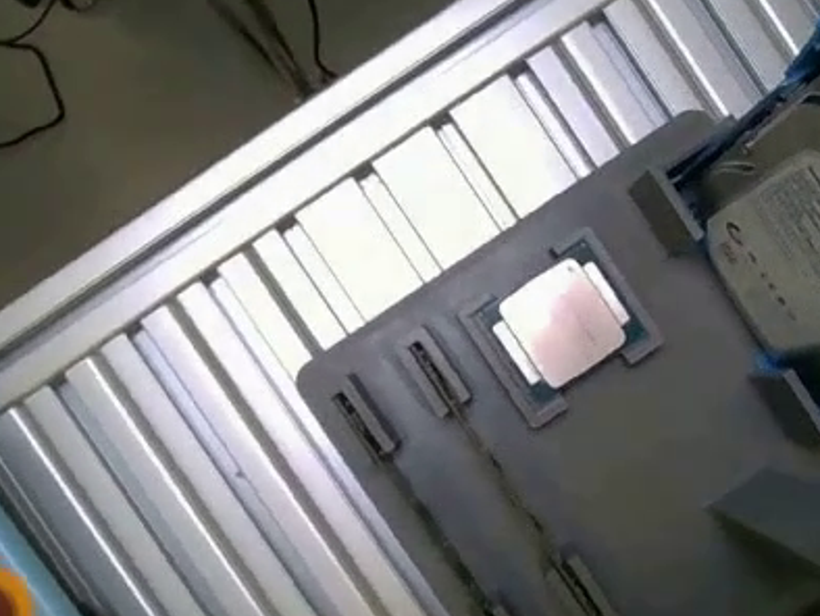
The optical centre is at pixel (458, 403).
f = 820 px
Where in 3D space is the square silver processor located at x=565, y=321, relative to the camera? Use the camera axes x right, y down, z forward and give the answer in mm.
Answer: (43, -33, 330)
